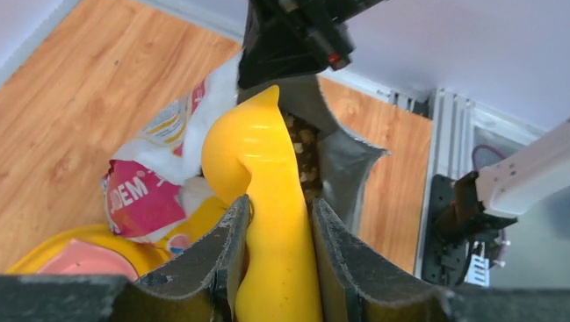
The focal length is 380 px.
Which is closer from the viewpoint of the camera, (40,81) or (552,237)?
(40,81)

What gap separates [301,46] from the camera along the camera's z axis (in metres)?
0.274

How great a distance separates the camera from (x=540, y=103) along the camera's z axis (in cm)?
75.8

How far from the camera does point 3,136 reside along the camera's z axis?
1.797 ft

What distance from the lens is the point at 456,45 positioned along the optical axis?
708mm

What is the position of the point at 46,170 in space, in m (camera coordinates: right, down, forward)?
(-0.341, 0.014, 0.540)

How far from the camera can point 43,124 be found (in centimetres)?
57.0

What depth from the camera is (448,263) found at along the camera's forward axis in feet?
2.004

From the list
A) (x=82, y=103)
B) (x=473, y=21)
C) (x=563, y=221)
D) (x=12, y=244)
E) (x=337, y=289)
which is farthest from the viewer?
(x=563, y=221)

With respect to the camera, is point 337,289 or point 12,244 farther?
point 12,244

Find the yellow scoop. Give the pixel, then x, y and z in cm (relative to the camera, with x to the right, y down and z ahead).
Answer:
[258, 162], at (-1.1, 0.1, 16.3)

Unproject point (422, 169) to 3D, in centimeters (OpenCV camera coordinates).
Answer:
(25.3, 1.6, 69.5)

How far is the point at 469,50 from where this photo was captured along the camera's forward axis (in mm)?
710

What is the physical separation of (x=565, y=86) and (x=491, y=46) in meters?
0.170

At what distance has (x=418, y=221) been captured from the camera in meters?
0.642

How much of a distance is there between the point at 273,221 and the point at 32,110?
23.51 inches

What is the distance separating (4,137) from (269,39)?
1.604 ft

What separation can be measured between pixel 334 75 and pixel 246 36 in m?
0.530
